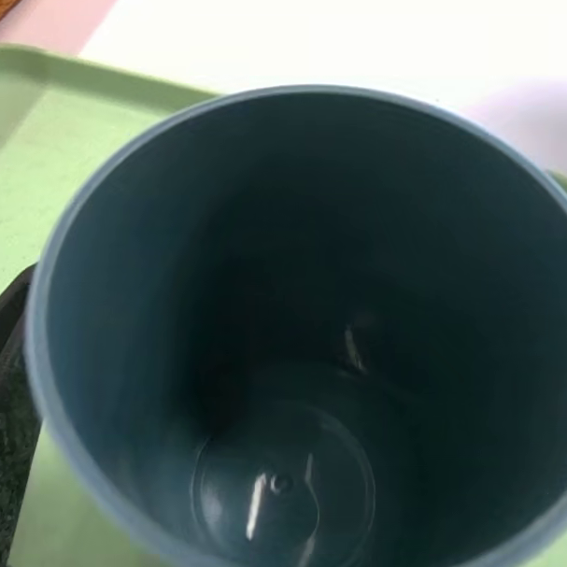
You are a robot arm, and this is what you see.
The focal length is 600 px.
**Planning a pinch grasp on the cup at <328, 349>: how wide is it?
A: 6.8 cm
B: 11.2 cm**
A

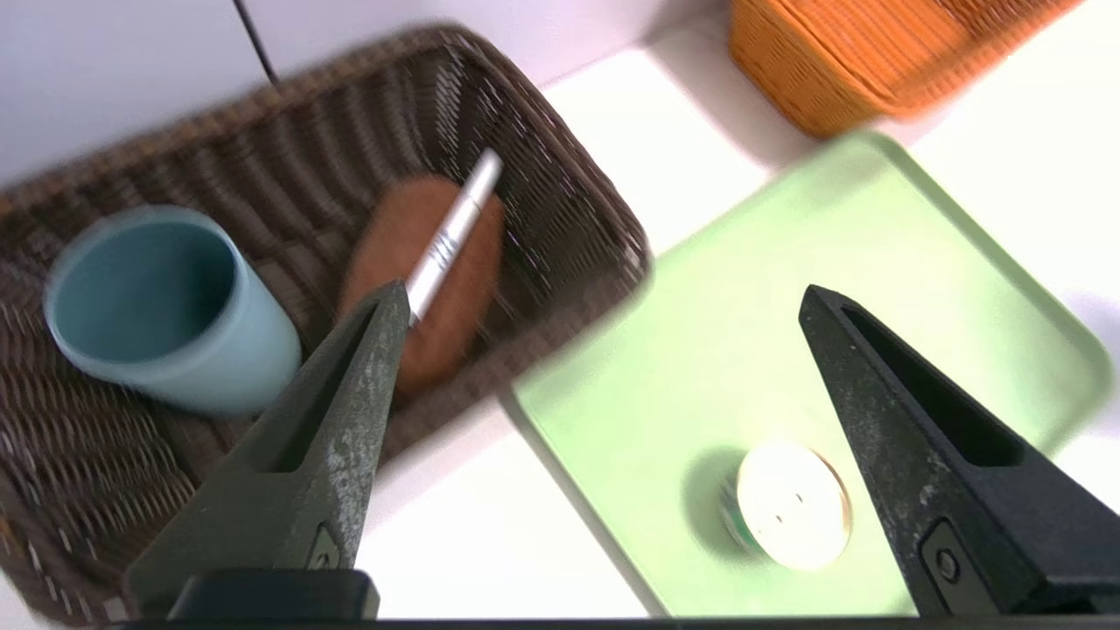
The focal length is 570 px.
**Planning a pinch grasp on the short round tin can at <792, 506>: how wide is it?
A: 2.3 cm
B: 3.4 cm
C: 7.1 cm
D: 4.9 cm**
C

